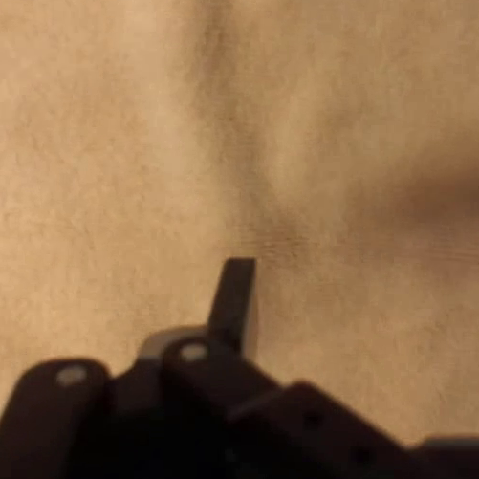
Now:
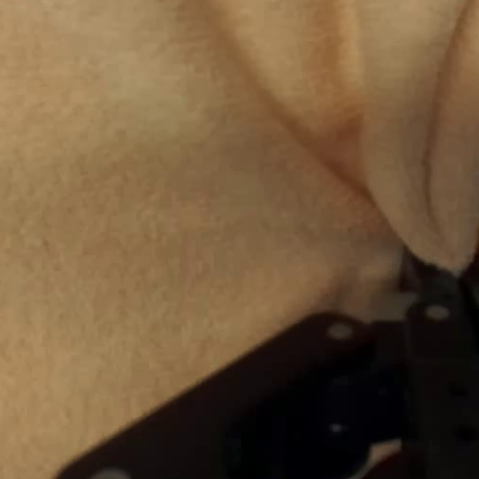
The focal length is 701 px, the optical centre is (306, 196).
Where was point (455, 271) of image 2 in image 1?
on the gripper
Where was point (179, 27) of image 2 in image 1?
out of view
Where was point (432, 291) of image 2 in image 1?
on the gripper
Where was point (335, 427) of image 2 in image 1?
on the gripper
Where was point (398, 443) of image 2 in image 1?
on the gripper
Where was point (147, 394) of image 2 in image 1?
out of view
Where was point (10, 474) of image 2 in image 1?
out of view
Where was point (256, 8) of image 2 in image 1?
out of view
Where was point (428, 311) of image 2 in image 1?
on the gripper
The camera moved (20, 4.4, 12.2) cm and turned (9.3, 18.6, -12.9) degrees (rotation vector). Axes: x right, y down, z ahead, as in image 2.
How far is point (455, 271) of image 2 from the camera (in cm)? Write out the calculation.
Same point in image 1: it moves with the camera, so can't triangulate
Estimated depth ≈ 14.8 cm
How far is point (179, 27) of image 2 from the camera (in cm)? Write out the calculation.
Same point in image 1: out of view, so can't triangulate
Estimated depth ≈ 14.3 cm
